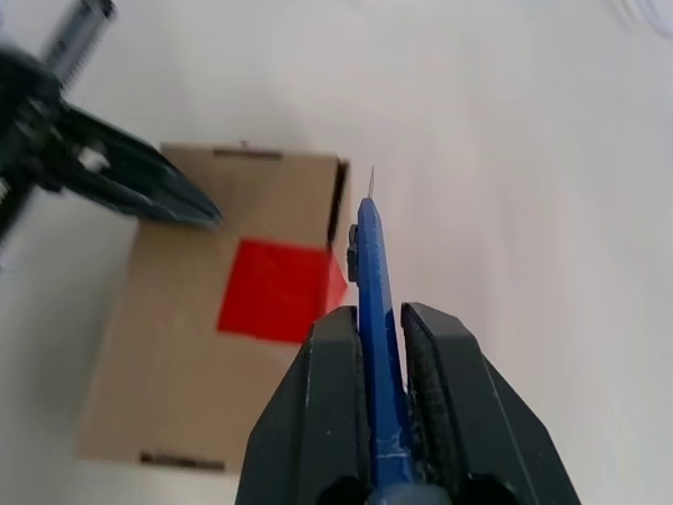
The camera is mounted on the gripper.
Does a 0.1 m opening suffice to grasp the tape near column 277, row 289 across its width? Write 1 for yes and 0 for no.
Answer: 1
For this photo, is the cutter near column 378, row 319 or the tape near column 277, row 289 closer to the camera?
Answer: Closer: the cutter
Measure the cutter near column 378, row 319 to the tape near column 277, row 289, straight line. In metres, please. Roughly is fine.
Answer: approx 0.13 m
